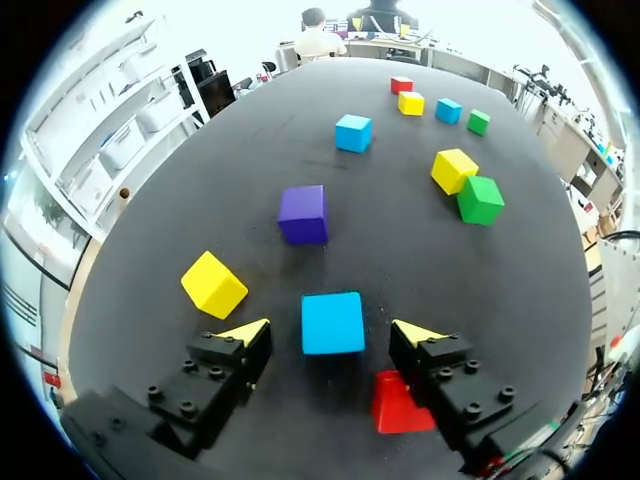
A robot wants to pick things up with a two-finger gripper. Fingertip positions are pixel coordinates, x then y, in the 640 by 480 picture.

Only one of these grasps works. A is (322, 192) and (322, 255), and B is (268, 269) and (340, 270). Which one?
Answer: A

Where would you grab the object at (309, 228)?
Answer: [[274, 223], [341, 219]]

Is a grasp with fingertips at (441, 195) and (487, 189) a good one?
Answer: Yes

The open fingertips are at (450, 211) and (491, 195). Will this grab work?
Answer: Yes

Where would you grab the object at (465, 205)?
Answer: [[429, 164], [490, 232]]

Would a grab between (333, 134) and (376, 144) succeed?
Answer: Yes

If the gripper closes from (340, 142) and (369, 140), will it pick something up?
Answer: No

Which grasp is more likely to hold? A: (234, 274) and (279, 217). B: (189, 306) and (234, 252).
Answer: B

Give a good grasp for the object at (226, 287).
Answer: [[201, 322], [242, 259]]

